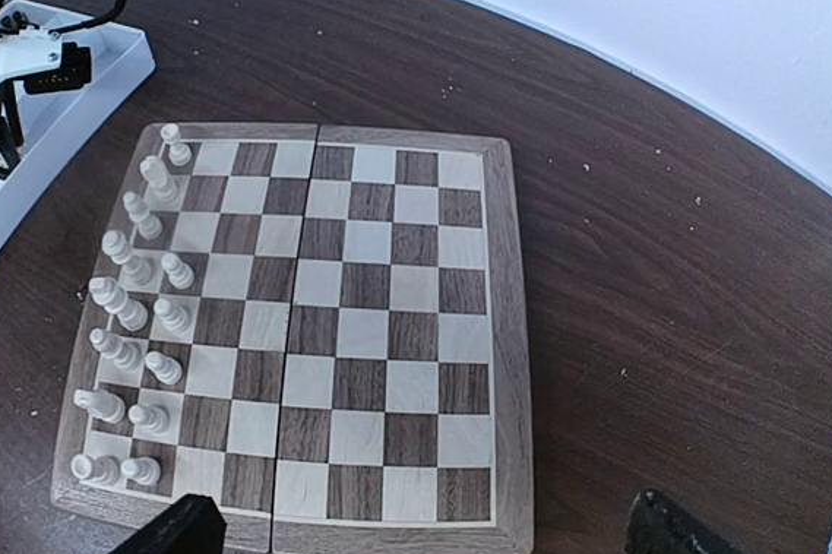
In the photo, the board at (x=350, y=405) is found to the left of the gripper.
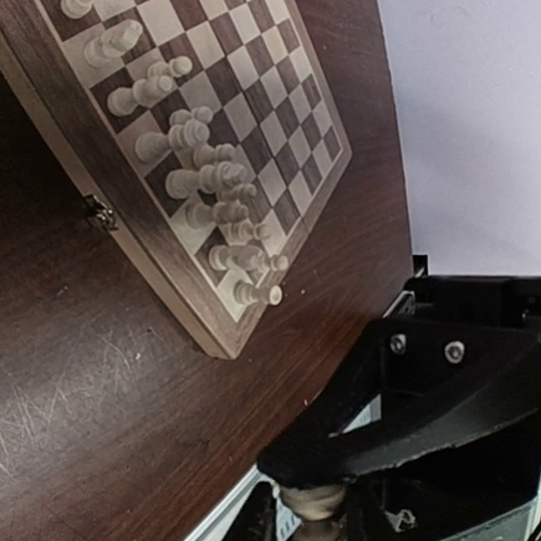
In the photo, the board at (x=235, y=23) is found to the left of the gripper.
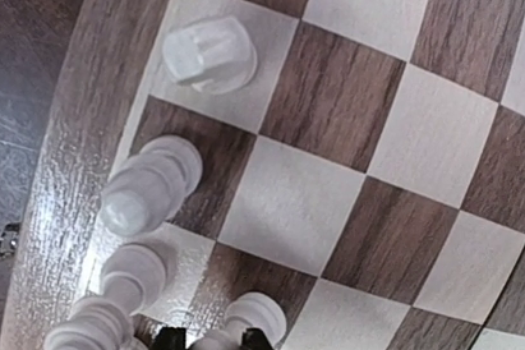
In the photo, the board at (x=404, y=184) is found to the right of the gripper.
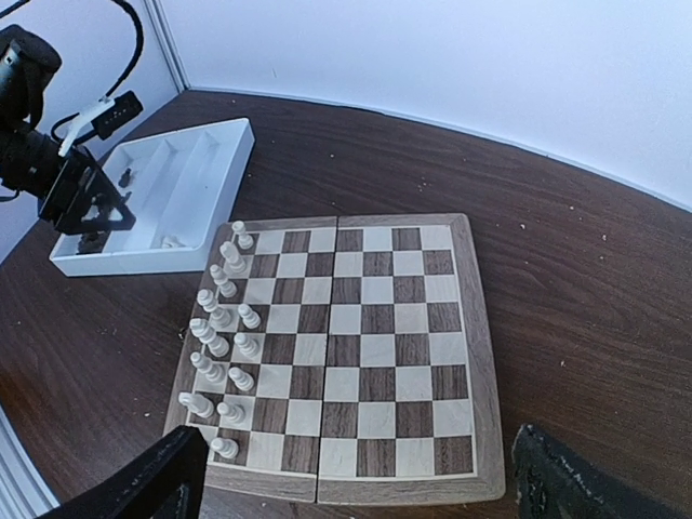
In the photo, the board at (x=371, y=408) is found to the right of the gripper.
